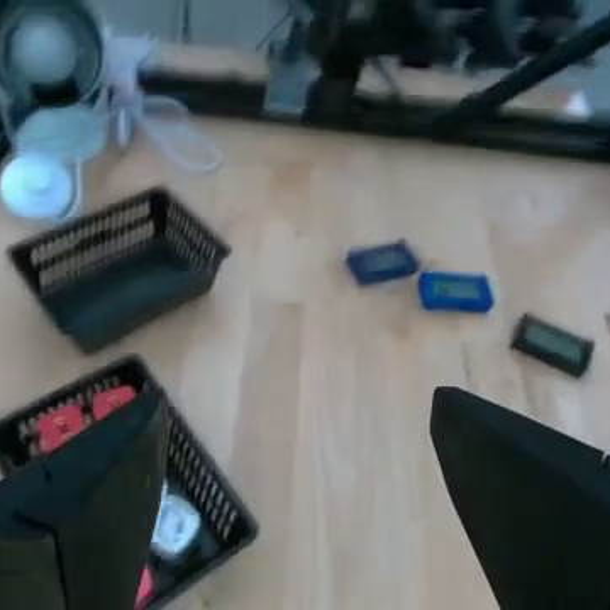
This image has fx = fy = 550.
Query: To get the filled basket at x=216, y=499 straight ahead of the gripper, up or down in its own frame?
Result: Down.
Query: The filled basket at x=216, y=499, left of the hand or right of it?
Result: Left.
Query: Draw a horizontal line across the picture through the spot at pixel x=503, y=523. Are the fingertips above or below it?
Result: Above.
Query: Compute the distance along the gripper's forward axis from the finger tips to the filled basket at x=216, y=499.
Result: About 0.187 meters.
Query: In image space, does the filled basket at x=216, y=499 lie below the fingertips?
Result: Yes.
